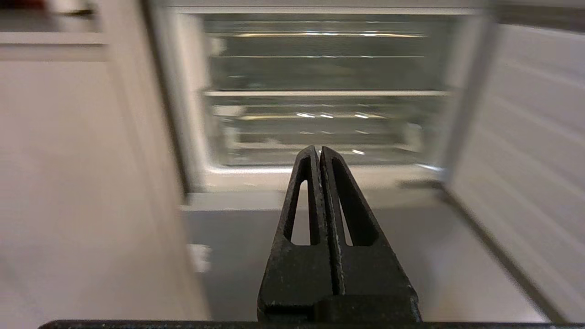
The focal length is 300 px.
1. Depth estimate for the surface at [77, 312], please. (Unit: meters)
0.888 meters
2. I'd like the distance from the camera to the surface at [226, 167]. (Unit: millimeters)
611 millimeters
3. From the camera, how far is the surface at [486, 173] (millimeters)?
477 millimeters
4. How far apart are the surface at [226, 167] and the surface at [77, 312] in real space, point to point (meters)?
0.736 meters
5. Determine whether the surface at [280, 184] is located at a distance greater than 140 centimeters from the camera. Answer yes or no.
no
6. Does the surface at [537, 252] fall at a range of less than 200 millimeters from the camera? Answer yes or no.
no
